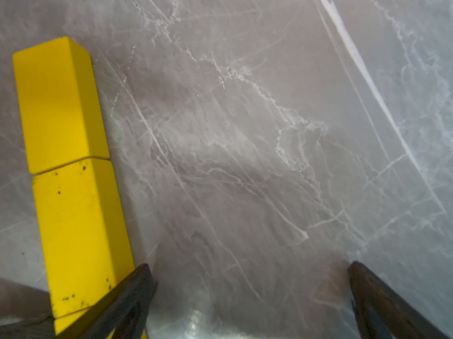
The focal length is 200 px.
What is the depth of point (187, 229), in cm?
10.5
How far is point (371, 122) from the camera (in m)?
0.109
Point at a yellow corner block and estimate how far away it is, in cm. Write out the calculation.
Position in the image: (60, 109)
Opposite edges: (45, 42), (69, 163)
Apparent size = √((69 − 45)² + (163 − 42)²) = 123 px
Physical size ≈ 6.1 cm
Distance from the camera = focal length × physical size ÷ apparent size = 200 × 6.1 ÷ 123 = 9.9 cm
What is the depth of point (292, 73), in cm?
11.3
